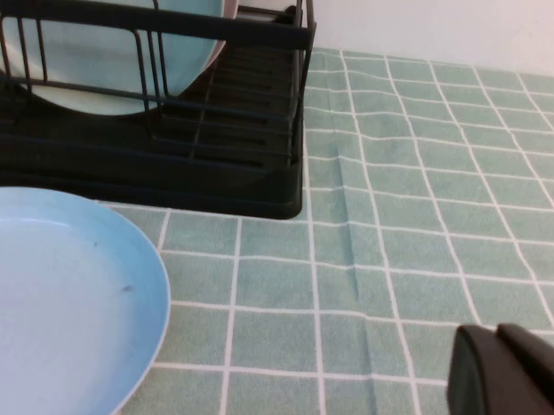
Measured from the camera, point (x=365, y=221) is 39.1 cm away.
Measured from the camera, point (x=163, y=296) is 29.2 cm away.
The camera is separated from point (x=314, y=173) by 43.2 cm.
